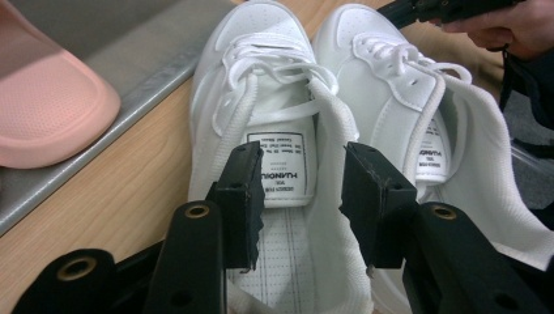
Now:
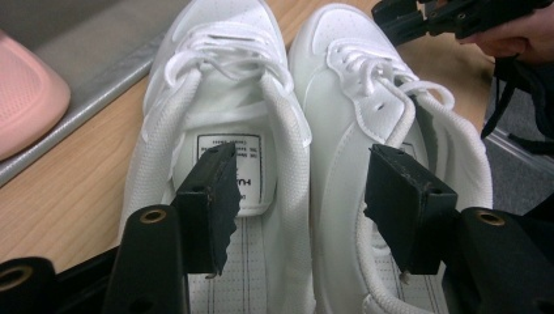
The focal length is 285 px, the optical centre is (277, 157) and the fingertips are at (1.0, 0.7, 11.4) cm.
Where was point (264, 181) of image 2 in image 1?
[308, 174]
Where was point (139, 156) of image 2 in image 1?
[212, 149]
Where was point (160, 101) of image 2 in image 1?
[227, 101]
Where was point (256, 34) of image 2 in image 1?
[293, 43]
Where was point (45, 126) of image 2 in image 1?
[99, 130]
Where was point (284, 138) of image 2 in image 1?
[338, 131]
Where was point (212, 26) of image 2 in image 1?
[252, 37]
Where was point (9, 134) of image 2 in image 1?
[70, 138]
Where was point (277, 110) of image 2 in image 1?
[332, 108]
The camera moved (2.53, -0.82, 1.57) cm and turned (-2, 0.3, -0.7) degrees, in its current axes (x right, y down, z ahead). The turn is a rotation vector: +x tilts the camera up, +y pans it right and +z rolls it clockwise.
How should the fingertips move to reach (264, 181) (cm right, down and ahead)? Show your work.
Same point in image 1: (308, 174)
Lens distortion: small
Corrected for the turn = (308, 174) rotated by (2, -0.3, 0.7) degrees = (306, 164)
Disparity in x = 306 − 264 = 42 px
Pixels from centre = 306 − 277 = 29 px
Depth = (focal length × move right − pixels from centre × move ahead) / disparity = (285 × 2.53 − 29 × 1.57) / 42 = (721.05 − 45.53) / 42 = 675.52 / 42 = 16.1 cm
Right of the camera = (x − centre x) × depth / focal length = (264 − 277) × 16.1 / 285 = -0.7 cm
Down from the camera = (y − centre y) × depth / focal length = (181 − 157) × 16.1 / 285 = 1.4 cm
Offset = (right, down, depth) − fingertips = (-0.7, 1.4, 16.1) − (1.0, 0.7, 11.4) = (-1.7, 0.7, 4.7) cm
Would closing now pinch that exact spot? no
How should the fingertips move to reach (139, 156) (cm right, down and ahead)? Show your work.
Same point in image 1: (212, 149)
Lens distortion: small
Corrected for the turn = (212, 149) rotated by (2, -0.3, 0.7) degrees = (210, 138)
Disparity in x = 210 − 139 = 71 px
Pixels from centre = 210 − 277 = -67 px
Depth = (focal length × move right − pixels from centre × move ahead) / disparity = (285 × 2.53 − (-67) × 1.57) / 71 = (721.05 − (-105.19)) / 71 = 826.24 / 71 = 11.6 cm
Right of the camera = (x − centre x) × depth / focal length = (139 − 277) × 11.6 / 285 = -5.6 cm
Down from the camera = (y − centre y) × depth / focal length = (156 − 157) × 11.6 / 285 = 0.0 cm
Offset = (right, down, depth) − fingertips = (-5.6, 0.0, 11.6) − (1.0, 0.7, 11.4) = (-6.6, -0.7, 0.2) cm
Would closing now pinch that exact spot? no
